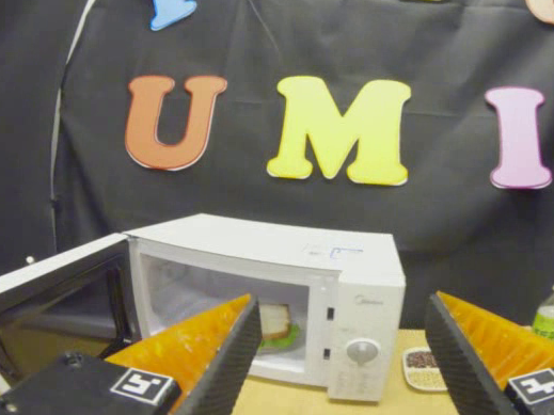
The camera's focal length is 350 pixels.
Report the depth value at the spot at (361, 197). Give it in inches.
It's roughly 32.4in from the lens.
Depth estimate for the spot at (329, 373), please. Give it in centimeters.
About 42.3cm.
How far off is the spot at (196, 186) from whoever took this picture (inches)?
Estimated at 36.9in.
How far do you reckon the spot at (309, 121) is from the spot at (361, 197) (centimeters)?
That's roughly 26.1cm.
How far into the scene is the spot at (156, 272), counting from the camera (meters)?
Depth: 0.550m.
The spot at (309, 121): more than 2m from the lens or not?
No.
